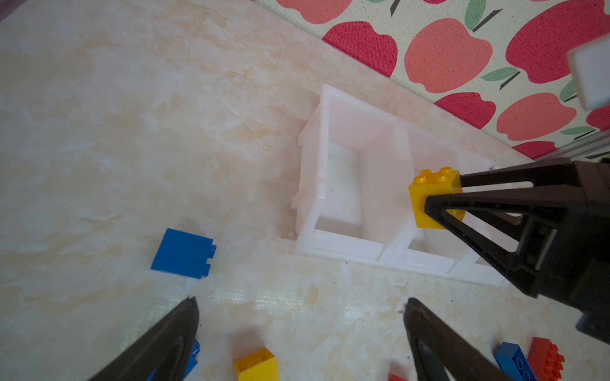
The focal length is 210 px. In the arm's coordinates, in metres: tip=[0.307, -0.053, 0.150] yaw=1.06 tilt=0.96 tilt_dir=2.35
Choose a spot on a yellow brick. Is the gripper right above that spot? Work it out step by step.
Yellow brick: at (421, 206)
Spot straight below the gripper: (245, 301)
Gap right in the picture ≈ 0.127 m
Gap up in the picture ≈ 0.071 m
Picture right, in the arm's axes = (cos(yaw), sin(yaw)) = (cos(1.06), sin(1.06)) = (0.489, 0.872)
Picture up, in the arm's axes = (-sin(yaw), cos(yaw)) = (-0.872, 0.489)
Move = gap right × picture right + gap up × picture up = 0.127 × (0.489, 0.872) + 0.071 × (-0.872, 0.489) = (0.000, 0.145) m
New position = tip + move = (0.307, -0.053) + (0.000, 0.145) = (0.307, 0.092) m
Length of the move = √(0.000² + 0.145²) = 0.145 m
Lined up (within 0.02 m)? 0.145 ≥ 0.02, so no
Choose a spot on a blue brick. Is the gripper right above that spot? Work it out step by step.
Blue brick: at (181, 254)
Spot straight below the gripper: (245, 301)
Gap right in the picture ≈ -0.061 m
Gap up in the picture ≈ 0.036 m
Picture right, in the arm's axes = (cos(yaw), sin(yaw)) = (cos(1.06), sin(1.06)) = (0.489, 0.872)
Picture up, in the arm's axes = (-sin(yaw), cos(yaw)) = (-0.872, 0.489)
Move = gap right × picture right + gap up × picture up = -0.061 × (0.489, 0.872) + 0.036 × (-0.872, 0.489) = (-0.061, -0.036) m
New position = tip + move = (0.307, -0.053) + (-0.061, -0.036) = (0.246, -0.089) m
Length of the move = √((-0.061)² + (-0.036)²) = 0.071 m
Lined up (within 0.02 m)? 0.071 ≥ 0.02, so no
